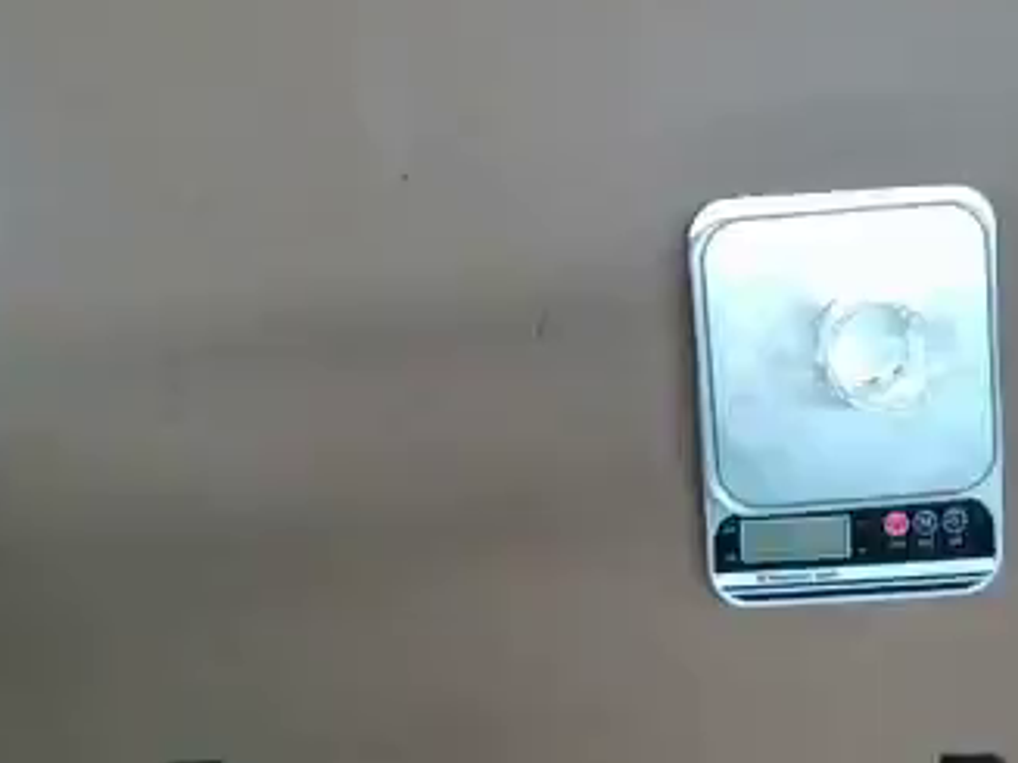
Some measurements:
### What size is the scale along its longest edge?
about 200 mm

### The scale — depth?
about 568 mm

### How wide is the scale from the gripper's point of view?
about 142 mm

